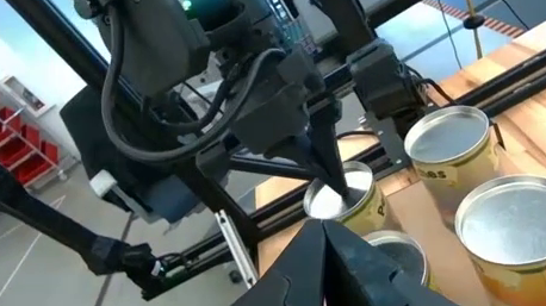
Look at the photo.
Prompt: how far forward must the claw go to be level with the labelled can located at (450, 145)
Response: Close to 20.7 cm.

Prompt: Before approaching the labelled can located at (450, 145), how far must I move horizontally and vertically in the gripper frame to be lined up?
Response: It's 12.0 cm right and 3.8 cm down.

